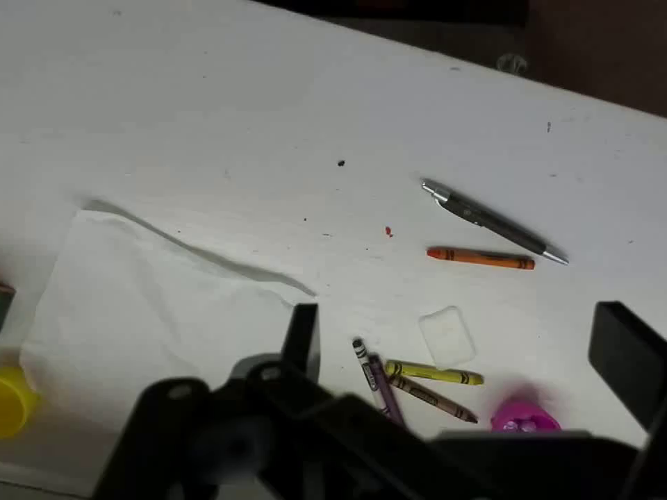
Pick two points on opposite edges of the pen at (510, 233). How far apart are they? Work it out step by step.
Real size ≈ 13.7 cm
Edge pixels: (421, 186), (568, 263)
Apparent size = √((568 - 421)² + (263 - 186)²) = 166 px
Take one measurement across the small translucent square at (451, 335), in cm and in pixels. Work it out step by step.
Real size ≈ 3.6 cm
Edge pixels: (427, 345), (466, 330)
Apparent size = √((466 - 427)² + (345 - 330)²) = 42 px
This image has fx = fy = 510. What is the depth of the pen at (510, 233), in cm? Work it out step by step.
Distance from the camera = focal length · real size / apparent size = 510 · 13.7 / 166 = 42.1 cm
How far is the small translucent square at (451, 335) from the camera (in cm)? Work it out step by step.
Distance from the camera = focal length · real size / apparent size = 510 · 3.6 / 42 = 43.7 cm
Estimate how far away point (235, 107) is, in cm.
38.9
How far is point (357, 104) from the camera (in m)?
0.389
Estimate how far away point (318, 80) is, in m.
0.384
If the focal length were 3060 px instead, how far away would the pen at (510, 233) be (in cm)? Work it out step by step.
Distance from the camera = focal length · real size / apparent size = 3060 · 13.7 / 166 = 252.5 cm
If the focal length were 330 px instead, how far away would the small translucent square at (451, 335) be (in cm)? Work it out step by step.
Distance from the camera = focal length · real size / apparent size = 330 · 3.6 / 42 = 28.3 cm
